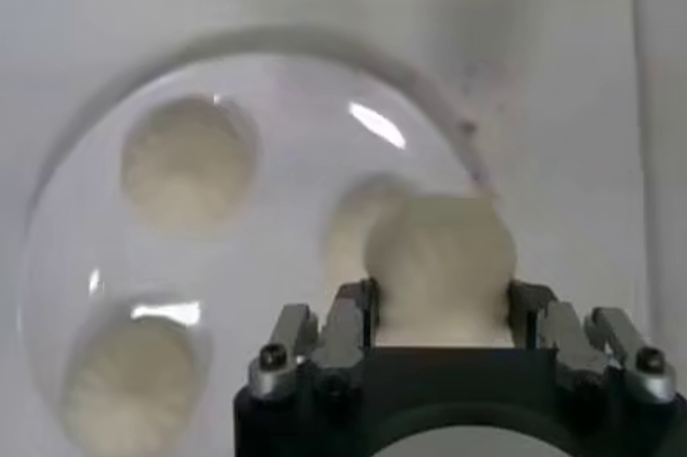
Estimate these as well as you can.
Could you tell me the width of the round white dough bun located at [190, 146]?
About 9.9 cm.
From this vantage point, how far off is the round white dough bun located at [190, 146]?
About 40.9 cm.
